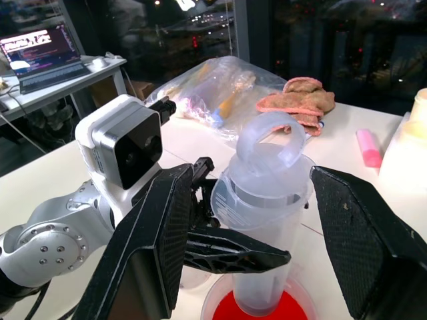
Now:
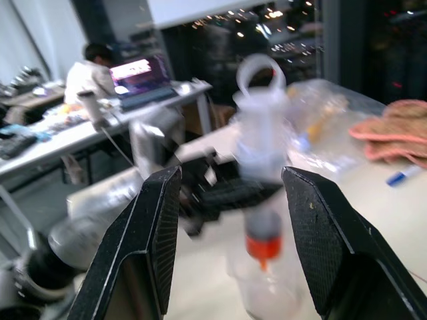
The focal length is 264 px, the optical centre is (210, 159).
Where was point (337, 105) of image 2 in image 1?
[246, 81]
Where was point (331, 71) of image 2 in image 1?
[242, 46]
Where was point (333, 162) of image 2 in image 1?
[243, 135]
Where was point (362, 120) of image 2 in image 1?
[266, 94]
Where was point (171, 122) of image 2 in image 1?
moved
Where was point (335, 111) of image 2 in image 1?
[244, 86]
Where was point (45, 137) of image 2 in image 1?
out of view
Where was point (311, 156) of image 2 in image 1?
[223, 131]
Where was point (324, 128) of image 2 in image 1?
[235, 103]
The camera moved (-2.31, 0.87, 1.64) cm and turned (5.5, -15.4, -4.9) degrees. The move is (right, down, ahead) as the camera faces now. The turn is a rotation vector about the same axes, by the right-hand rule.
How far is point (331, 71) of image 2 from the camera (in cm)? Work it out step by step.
Match in image 1: (242, 46)
Lens distortion: small
Without the rotation = (242, 46) rotated by (-5.5, 15.4, 4.9) degrees = (325, 74)
Parallax in x = 325 − 331 = -6 px, too small to triangulate
Depth by eye ≈ 105.8 cm
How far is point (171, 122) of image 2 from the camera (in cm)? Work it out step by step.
Match in image 1: it moved, so can't triangulate
Depth by eye ≈ 21.9 cm
